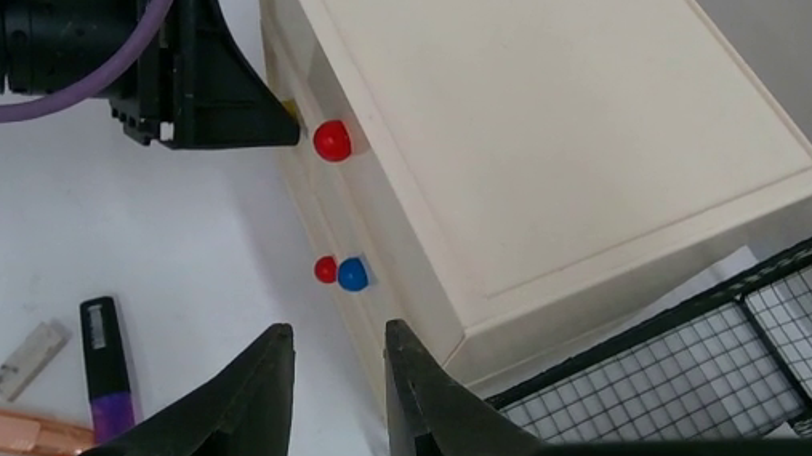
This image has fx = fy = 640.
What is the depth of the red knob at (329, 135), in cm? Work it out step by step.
Real span ≈ 1.9 cm
Edges: (325, 122), (338, 161)
Span in the image = √((338 − 325)² + (161 − 122)²) = 41 px
Distance = focal length × real span / span in the image = 640 × 1.9 / 41 = 29.7 cm
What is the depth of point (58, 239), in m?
0.47
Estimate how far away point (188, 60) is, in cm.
31.1
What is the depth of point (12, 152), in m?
0.50
